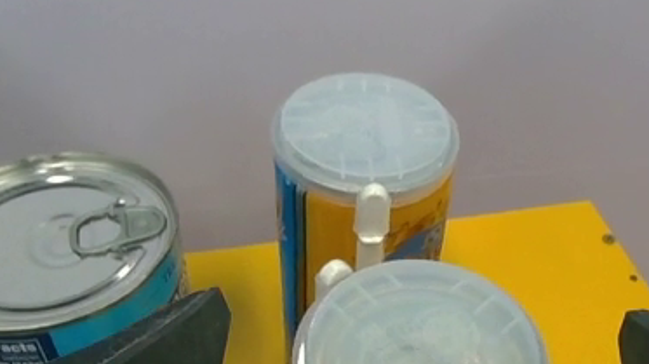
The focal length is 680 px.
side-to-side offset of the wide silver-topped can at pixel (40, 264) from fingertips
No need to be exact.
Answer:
Left by 0.13 m
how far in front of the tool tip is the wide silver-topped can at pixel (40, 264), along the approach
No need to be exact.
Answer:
Approx. 0.05 m
